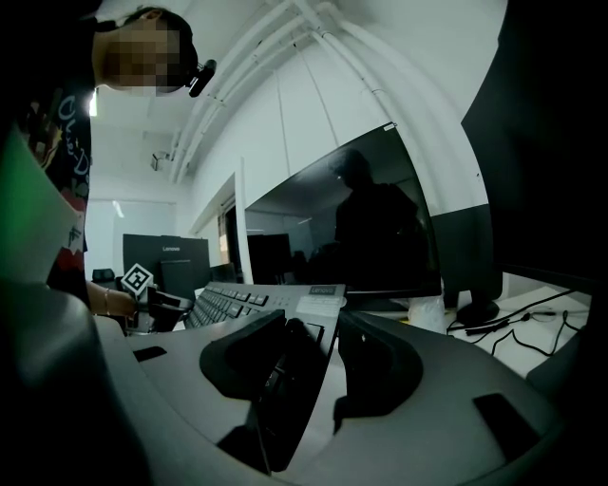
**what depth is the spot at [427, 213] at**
Approximately 21.8 centimetres.

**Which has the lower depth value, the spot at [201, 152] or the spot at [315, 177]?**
The spot at [315, 177].

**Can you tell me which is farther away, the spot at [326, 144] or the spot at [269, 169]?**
The spot at [269, 169].

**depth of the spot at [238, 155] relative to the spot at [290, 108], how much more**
Approximately 37.7 centimetres.

